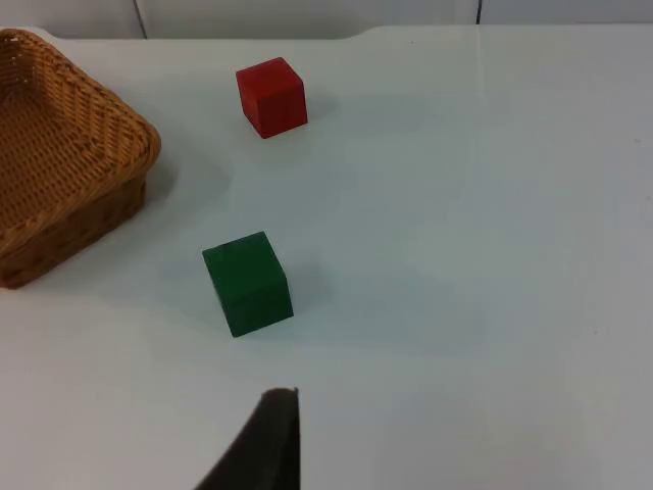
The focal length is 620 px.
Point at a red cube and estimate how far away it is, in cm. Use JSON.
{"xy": [271, 96], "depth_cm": 57.2}
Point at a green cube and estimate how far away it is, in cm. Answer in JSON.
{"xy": [249, 284], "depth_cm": 43.1}
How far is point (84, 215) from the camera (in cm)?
49.3
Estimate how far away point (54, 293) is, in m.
0.497
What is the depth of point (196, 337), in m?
0.462
